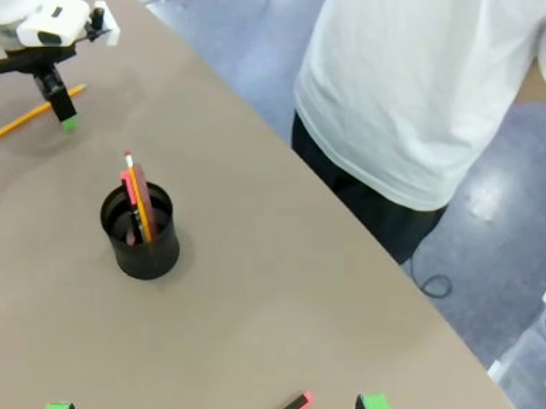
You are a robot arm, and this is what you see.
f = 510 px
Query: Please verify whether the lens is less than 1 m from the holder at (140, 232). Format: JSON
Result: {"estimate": true}
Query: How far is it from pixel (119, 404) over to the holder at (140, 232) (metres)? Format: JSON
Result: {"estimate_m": 0.20}
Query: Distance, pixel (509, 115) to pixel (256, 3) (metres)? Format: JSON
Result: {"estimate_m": 1.28}
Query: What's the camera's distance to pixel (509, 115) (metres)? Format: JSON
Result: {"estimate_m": 2.14}
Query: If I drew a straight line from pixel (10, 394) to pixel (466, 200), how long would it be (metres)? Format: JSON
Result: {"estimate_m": 1.72}
